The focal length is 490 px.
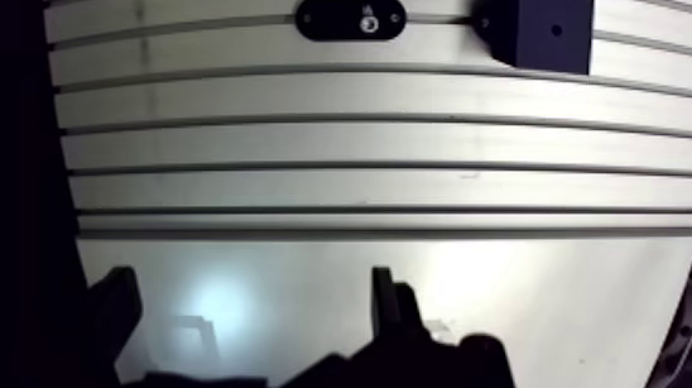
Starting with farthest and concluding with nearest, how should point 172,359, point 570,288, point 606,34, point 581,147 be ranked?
point 172,359 > point 570,288 > point 581,147 > point 606,34

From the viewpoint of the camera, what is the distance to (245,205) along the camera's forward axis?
517 mm

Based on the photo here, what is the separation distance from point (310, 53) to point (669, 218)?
1.578 ft

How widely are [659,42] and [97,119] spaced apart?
0.635m

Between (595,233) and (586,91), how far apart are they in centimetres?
17.1

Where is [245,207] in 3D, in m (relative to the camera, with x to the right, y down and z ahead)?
(-0.109, 0.015, 0.522)

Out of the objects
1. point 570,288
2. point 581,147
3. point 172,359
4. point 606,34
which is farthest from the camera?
point 172,359

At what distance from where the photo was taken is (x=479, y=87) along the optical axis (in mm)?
468

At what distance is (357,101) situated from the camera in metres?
0.476

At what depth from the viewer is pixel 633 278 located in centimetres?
53.7

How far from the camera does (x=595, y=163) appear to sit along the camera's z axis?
0.493 m

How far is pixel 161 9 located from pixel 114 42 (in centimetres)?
6.3

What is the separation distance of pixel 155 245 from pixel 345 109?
0.860 ft

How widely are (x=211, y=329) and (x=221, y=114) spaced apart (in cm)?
26.4

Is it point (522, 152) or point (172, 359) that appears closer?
point (522, 152)

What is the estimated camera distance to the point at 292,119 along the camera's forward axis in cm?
48.8

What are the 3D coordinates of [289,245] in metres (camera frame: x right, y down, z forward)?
(-0.061, 0.056, 0.522)

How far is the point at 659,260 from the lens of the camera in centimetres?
52.6

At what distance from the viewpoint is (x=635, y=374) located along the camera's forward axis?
0.594 metres

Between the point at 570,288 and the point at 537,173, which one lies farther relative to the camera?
the point at 570,288

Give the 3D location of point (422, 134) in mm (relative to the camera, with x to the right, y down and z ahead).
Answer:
(77, -61, 487)

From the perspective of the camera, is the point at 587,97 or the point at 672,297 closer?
the point at 587,97

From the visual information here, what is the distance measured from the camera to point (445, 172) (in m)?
0.502
